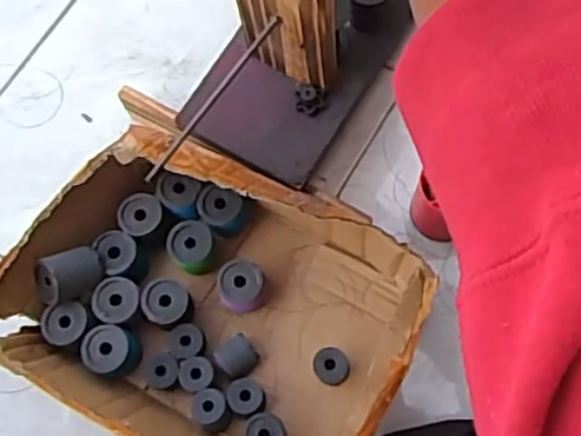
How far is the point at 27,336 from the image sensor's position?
667 millimetres

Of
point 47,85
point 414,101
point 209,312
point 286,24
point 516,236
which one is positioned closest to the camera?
point 516,236

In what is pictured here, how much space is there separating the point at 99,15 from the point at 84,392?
0.450 metres

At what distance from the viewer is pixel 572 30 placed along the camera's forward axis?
0.575ft

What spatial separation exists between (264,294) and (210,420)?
0.136 m

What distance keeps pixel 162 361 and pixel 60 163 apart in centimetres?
26.2

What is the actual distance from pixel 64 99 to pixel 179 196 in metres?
0.216

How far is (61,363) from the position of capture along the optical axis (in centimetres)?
67.8

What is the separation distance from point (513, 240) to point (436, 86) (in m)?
0.047

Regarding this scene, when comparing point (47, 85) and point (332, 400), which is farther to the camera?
point (47, 85)

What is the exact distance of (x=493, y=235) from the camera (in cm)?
18.0

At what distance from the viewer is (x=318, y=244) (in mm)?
740

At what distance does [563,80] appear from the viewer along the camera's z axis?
0.170 m

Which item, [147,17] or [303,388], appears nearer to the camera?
[303,388]

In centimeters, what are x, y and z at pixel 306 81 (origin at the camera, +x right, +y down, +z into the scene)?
(1.7, -13.7, 71.3)

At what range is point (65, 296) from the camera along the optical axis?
0.690m

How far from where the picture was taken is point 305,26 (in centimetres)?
63.2

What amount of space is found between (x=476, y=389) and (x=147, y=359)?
0.558m

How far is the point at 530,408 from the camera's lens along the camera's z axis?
0.524 ft

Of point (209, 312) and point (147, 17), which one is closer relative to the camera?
point (209, 312)

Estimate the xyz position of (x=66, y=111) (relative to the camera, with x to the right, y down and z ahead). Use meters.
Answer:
(-0.255, -0.122, 0.820)

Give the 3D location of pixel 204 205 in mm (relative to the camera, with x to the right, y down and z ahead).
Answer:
(-85, -12, 706)

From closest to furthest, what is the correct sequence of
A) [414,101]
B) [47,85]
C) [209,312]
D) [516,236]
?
[516,236] < [414,101] < [209,312] < [47,85]
